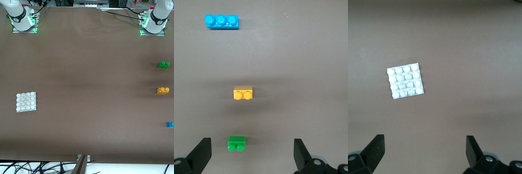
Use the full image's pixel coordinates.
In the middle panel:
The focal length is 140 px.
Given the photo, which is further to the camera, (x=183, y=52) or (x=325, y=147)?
(x=325, y=147)

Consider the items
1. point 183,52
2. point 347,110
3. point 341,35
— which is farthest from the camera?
point 347,110

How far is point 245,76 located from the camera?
1.630ft

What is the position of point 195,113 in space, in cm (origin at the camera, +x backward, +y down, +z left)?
(-51.3, 9.9, 24.1)

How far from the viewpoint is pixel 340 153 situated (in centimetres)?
61.1

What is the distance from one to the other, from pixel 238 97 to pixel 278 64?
0.18 meters

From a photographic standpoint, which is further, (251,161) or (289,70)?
(251,161)

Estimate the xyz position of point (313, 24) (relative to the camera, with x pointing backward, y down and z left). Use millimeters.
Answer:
(-474, -213, -178)

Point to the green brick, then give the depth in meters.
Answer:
[236, 143], 0.508 meters

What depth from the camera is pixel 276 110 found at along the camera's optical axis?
0.54 meters

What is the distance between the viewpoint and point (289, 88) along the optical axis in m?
0.52

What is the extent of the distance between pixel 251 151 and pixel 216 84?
0.990 feet

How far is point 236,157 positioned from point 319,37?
0.56 meters

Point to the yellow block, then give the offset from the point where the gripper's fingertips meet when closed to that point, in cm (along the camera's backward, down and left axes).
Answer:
(243, 93), offset (-30.5, -4.3, 4.9)

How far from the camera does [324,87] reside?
530 millimetres

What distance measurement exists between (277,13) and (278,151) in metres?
0.52

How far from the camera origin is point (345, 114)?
1.853 ft

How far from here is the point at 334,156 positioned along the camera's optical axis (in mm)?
612

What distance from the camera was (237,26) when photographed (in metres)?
0.43
